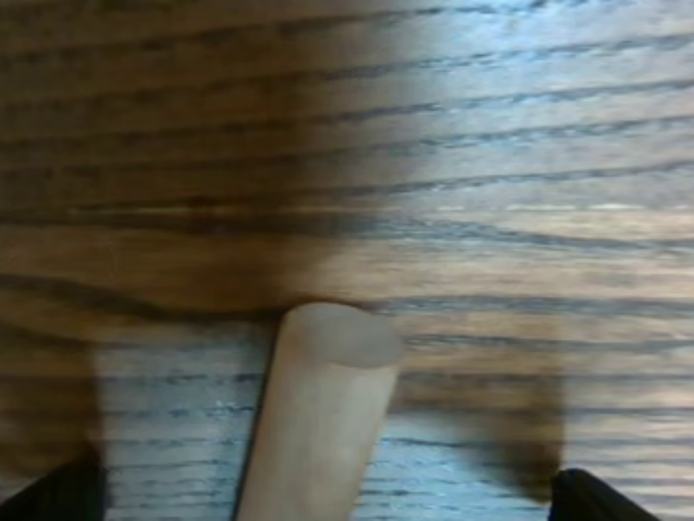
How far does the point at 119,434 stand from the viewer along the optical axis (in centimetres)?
9.3

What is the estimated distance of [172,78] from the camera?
78mm

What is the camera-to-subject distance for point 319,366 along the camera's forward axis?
75 millimetres

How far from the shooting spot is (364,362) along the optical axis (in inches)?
3.01

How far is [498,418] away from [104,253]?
0.062 metres

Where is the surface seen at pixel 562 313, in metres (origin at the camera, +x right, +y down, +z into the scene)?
(0.031, 0.008, 0.091)

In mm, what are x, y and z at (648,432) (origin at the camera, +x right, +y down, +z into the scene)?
(47, 27, 98)

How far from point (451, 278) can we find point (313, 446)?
30 millimetres

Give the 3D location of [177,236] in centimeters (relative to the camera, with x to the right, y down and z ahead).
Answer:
(-2.3, -0.3, 8.4)

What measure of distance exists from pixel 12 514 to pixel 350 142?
0.060 metres

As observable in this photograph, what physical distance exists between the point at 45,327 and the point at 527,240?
0.068 metres

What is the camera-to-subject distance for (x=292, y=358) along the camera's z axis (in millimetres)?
78

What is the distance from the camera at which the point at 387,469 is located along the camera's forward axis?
9.8 cm

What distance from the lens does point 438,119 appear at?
0.081 metres

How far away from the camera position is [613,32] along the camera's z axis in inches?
3.10

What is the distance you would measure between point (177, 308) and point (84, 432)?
2.5cm

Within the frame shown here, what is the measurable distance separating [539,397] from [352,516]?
3.5 cm

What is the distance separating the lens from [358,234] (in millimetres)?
85
